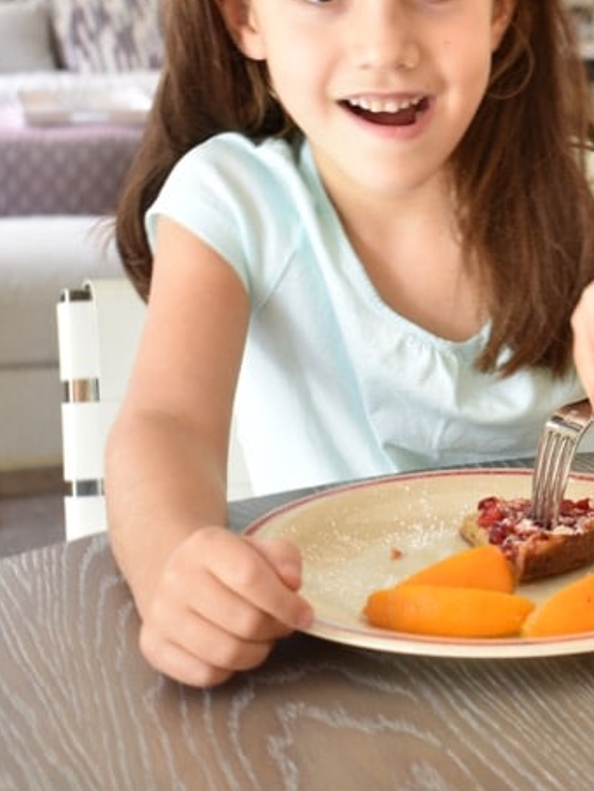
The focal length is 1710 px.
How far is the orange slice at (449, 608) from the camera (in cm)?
80.4
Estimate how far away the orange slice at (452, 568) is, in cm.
85.3
